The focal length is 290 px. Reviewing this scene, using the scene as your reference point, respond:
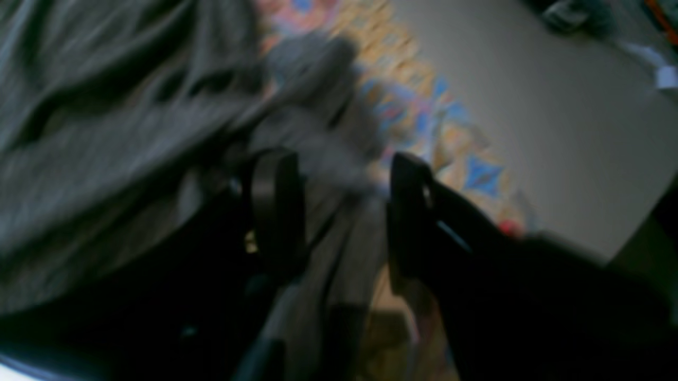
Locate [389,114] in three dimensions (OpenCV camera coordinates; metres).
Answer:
(0.033, -0.050, 0.187)

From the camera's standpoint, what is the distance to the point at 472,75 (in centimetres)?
23.6

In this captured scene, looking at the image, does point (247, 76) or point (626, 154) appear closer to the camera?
point (247, 76)

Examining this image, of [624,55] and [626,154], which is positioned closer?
[626,154]

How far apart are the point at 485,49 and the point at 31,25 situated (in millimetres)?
316

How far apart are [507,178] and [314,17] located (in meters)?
0.176

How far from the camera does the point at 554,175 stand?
8.40 inches

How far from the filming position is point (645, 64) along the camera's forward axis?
372 mm

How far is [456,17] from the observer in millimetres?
269

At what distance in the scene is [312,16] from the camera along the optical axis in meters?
0.207

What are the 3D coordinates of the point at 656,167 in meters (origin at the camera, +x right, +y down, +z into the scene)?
(0.297, -0.022, 0.266)

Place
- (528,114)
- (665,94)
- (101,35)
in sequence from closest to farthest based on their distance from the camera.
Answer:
(101,35) → (528,114) → (665,94)

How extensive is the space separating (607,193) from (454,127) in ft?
0.457

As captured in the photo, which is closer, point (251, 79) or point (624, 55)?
point (251, 79)

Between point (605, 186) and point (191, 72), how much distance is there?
1.000 ft

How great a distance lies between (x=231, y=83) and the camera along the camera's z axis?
0.154m

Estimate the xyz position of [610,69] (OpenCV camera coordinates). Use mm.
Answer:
(313, -140, 329)

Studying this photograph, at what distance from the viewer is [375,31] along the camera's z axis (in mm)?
221

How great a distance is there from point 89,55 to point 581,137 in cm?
35.3

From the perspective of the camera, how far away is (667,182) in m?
0.259

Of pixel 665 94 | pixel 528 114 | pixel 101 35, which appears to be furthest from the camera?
pixel 665 94

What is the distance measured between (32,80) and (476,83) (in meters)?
0.279

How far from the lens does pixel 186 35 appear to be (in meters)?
0.168
